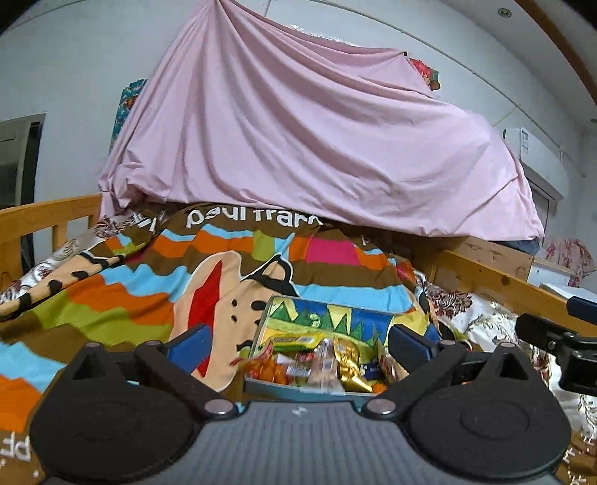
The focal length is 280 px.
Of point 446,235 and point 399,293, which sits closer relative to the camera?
point 399,293

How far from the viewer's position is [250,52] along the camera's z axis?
79.2 cm

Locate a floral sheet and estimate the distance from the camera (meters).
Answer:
[481,317], 0.534 meters

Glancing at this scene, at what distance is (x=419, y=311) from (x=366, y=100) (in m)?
0.66

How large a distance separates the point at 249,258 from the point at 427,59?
1.39 metres

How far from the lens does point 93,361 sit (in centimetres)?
7.2

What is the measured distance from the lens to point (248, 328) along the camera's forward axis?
48.7 cm

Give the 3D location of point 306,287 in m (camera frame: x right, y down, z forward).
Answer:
(0.015, 0.065, 0.640)

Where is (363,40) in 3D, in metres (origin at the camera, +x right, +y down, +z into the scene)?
(0.304, -1.049, 0.991)

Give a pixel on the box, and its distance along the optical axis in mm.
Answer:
[328, 312], 582 mm

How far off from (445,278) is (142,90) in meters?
1.23

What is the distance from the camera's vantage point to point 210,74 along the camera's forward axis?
2.633 feet

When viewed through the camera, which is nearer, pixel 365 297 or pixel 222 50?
pixel 365 297

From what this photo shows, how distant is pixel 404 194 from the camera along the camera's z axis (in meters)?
0.78

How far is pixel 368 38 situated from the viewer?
990 millimetres

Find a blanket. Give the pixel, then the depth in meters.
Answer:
(123, 284), 0.412 meters

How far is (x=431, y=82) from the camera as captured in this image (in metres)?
1.09

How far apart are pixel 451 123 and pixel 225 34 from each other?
0.90 m

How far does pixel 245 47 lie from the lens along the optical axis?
0.78 metres

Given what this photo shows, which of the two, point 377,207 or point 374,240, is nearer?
point 377,207
